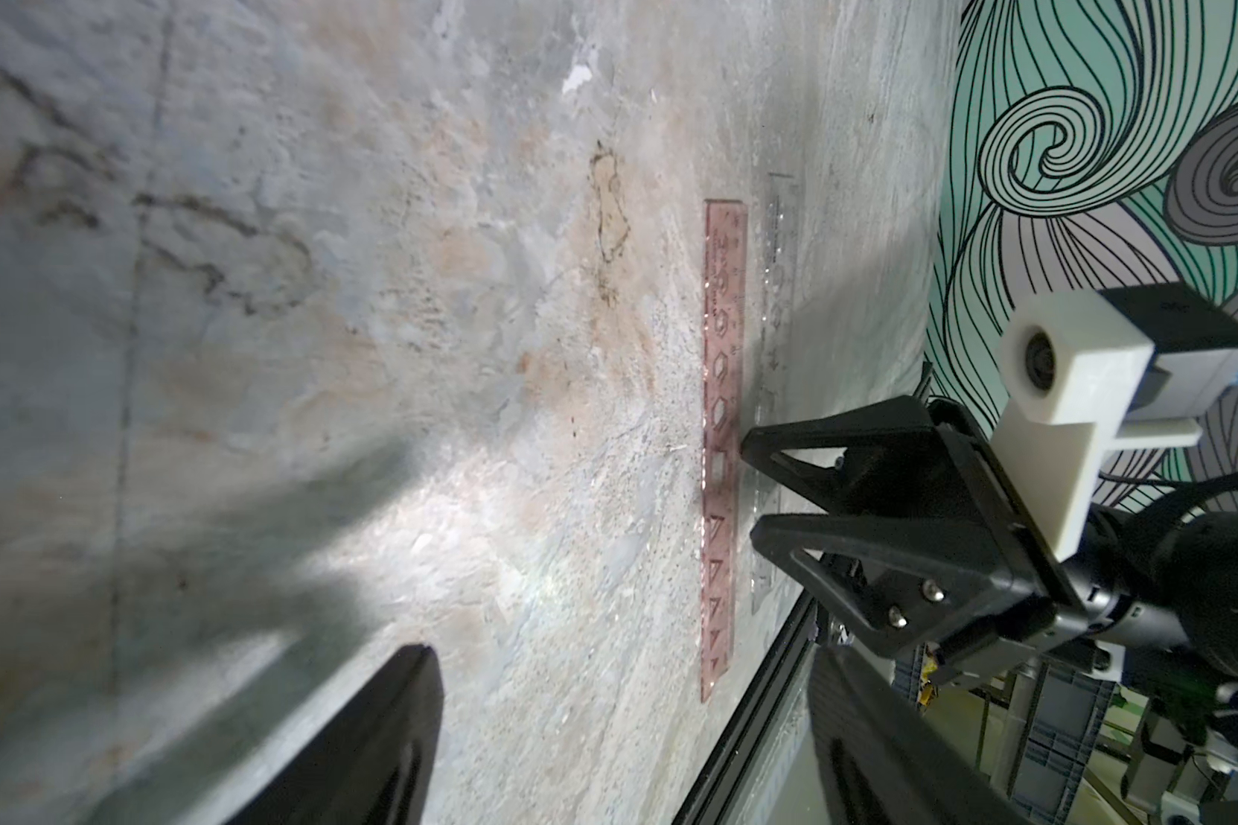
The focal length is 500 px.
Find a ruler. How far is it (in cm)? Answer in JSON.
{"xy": [726, 215], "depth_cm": 19.0}
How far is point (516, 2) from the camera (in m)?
0.108
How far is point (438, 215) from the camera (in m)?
0.101
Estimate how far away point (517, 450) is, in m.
0.127
